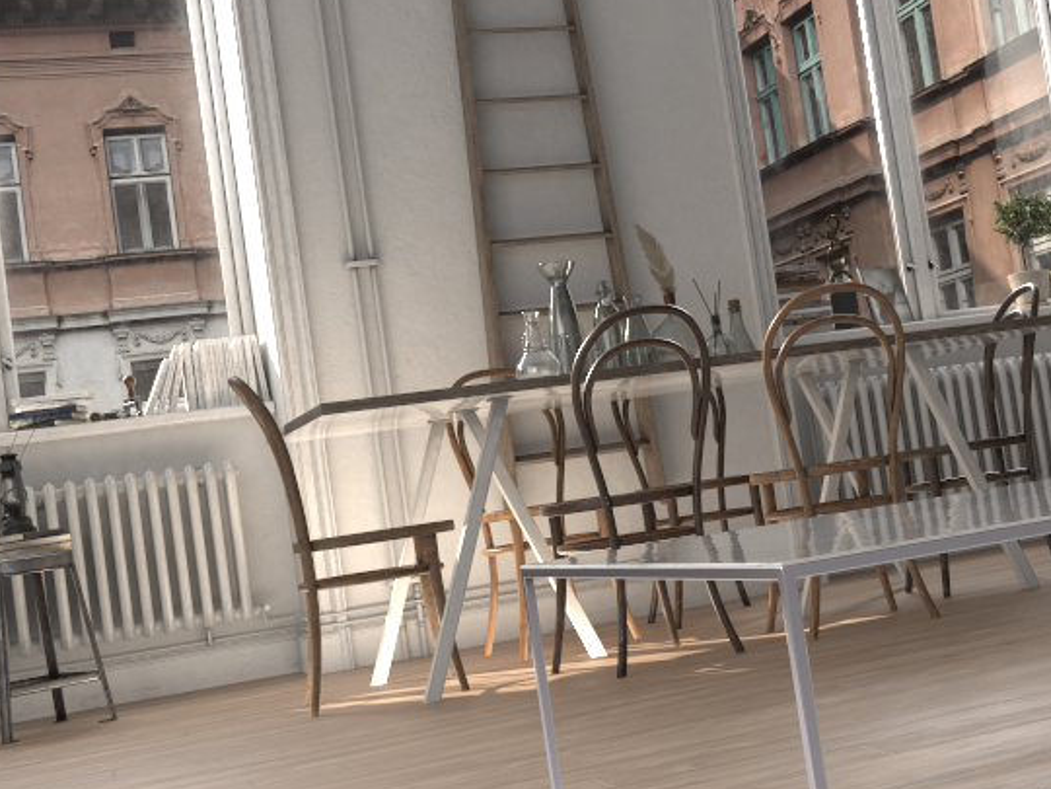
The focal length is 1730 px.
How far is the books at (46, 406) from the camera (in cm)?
584.9
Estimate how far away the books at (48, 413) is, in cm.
585.8
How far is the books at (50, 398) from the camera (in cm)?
587.7
